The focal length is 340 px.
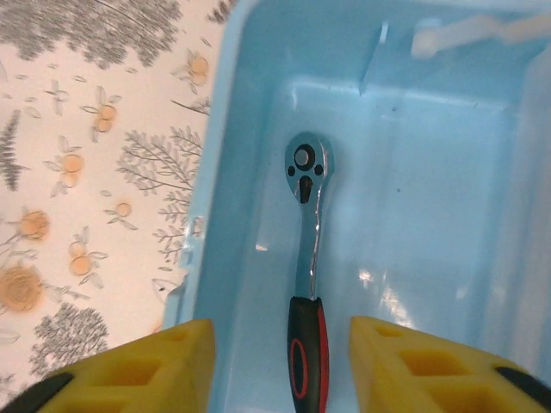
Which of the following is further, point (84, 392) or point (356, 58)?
point (356, 58)

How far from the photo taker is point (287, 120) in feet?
0.605

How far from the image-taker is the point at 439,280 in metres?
0.176

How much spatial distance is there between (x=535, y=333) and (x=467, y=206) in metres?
0.073

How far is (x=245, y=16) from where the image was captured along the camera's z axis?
118 millimetres

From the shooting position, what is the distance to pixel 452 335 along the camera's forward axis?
0.572 feet

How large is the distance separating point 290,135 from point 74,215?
0.136m

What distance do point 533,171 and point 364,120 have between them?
0.090m

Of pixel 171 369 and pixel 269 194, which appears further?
pixel 269 194

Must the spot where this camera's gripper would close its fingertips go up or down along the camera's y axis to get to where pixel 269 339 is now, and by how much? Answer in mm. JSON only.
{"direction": "down", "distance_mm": 37}

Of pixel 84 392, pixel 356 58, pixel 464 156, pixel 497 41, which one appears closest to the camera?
pixel 84 392

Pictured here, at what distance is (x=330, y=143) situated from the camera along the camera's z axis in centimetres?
16.4

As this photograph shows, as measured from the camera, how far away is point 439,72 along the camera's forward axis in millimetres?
152

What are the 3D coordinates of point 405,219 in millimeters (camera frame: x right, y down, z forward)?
(68, 7, 178)

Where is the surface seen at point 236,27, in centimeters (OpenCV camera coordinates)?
(-1.5, -6.3, 11.8)

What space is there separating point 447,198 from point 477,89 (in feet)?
0.182

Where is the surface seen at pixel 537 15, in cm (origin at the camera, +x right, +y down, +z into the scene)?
(8.0, -5.9, 10.3)

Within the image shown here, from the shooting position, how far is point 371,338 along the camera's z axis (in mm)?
77

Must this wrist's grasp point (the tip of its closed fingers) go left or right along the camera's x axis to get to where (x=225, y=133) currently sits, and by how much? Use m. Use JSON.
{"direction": "left", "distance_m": 0.020}

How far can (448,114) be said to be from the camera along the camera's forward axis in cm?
17.7

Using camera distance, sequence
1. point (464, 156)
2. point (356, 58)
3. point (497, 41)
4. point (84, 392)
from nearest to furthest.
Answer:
point (84, 392)
point (497, 41)
point (356, 58)
point (464, 156)

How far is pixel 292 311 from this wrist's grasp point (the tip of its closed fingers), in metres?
0.077

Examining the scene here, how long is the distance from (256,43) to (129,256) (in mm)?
137

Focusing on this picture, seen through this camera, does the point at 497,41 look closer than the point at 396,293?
Yes

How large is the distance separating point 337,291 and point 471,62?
0.401 ft

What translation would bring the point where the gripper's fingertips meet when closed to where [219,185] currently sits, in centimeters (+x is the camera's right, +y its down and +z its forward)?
(-2.2, -4.3, 2.9)

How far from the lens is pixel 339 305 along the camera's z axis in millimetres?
180
